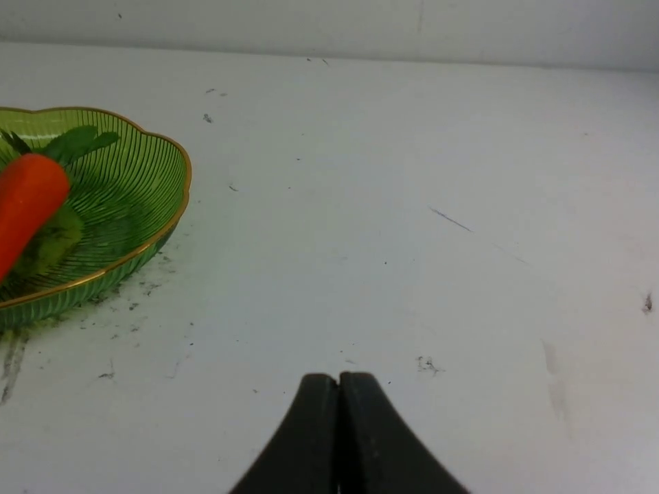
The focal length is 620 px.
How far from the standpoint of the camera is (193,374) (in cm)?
31.3

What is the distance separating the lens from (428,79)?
0.691 metres

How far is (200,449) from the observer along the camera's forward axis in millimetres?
276

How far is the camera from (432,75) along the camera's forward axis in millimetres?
704

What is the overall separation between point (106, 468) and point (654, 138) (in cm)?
54.7

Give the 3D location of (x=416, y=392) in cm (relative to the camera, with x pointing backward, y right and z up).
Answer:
(-31.2, 4.4, -7.3)

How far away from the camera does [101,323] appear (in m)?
0.340

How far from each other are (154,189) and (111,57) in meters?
0.343

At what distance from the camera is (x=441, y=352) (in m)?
0.337

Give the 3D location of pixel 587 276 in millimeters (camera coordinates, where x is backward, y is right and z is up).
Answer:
(-403, 165, -19)

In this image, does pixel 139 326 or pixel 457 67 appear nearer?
pixel 139 326

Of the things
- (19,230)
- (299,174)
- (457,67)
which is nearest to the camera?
(19,230)

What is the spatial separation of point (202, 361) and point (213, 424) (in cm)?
4.3

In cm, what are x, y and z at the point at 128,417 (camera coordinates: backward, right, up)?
(-28.9, -9.4, -8.0)

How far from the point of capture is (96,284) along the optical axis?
0.322 meters

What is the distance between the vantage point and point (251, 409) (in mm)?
296

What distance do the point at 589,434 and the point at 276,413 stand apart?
0.488ft

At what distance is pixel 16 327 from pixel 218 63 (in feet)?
1.516

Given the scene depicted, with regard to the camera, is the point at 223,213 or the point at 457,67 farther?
the point at 457,67

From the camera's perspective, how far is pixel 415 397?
0.309m

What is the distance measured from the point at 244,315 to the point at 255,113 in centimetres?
29.1

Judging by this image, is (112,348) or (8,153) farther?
(8,153)

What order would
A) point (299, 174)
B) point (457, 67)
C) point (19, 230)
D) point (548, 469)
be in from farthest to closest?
point (457, 67)
point (299, 174)
point (19, 230)
point (548, 469)
